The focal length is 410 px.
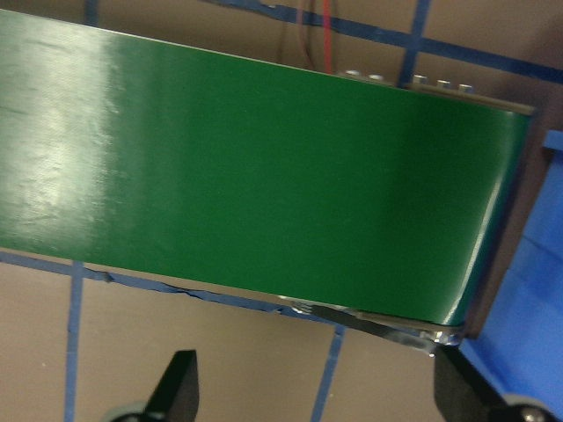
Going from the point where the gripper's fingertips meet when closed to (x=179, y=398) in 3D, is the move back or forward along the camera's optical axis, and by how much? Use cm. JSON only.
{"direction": "back", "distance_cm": 3.9}

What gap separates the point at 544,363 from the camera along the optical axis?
0.923 ft

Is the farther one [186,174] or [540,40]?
[540,40]

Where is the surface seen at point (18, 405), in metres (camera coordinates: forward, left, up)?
(0.402, 0.263, -0.193)

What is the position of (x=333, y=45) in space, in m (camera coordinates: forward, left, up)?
(0.304, -0.037, 0.123)

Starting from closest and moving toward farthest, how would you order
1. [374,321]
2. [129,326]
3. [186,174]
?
[186,174] < [374,321] < [129,326]

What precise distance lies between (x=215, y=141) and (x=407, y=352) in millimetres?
266

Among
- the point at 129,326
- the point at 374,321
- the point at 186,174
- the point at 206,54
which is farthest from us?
the point at 129,326

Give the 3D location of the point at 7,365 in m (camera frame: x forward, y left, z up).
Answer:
(0.389, 0.264, -0.148)

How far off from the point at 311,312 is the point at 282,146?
0.13 meters

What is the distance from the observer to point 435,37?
0.989 feet

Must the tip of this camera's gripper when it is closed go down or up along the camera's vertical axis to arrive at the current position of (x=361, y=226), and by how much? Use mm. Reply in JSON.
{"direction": "up", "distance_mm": 47}

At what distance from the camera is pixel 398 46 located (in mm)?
304

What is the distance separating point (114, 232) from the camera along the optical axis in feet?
0.90

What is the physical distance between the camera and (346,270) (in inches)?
10.98

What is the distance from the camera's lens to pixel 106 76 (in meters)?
0.25

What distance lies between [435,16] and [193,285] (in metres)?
0.29

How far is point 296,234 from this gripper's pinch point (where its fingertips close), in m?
0.12

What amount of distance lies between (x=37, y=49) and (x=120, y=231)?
0.12 metres

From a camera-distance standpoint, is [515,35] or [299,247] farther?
[515,35]

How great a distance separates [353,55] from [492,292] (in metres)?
0.24

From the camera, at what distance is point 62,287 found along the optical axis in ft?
1.20

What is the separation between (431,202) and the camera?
0.27m

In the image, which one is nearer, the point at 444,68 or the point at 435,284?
the point at 435,284

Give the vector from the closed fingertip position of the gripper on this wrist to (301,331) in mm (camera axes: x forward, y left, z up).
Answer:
(215, -5, -53)

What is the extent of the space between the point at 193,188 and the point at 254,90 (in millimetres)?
74

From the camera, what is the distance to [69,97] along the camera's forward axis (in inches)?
9.95
